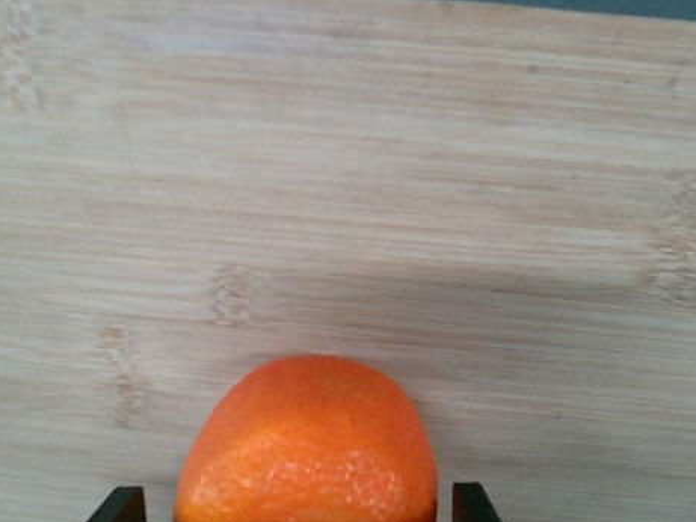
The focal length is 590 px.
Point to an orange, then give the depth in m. [305, 495], 0.122 m
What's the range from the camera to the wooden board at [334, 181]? 0.161 m.
